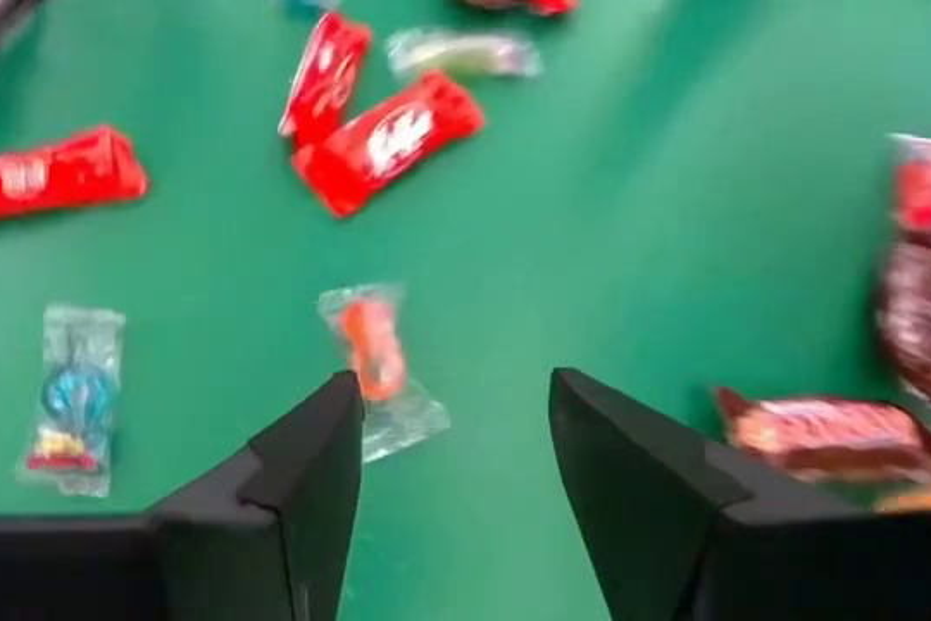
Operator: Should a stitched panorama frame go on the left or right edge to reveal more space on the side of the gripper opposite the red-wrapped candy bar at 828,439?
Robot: Left
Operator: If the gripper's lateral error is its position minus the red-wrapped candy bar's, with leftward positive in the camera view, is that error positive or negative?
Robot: Positive
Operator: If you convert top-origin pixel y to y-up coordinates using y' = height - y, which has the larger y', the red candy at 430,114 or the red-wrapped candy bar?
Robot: The red candy
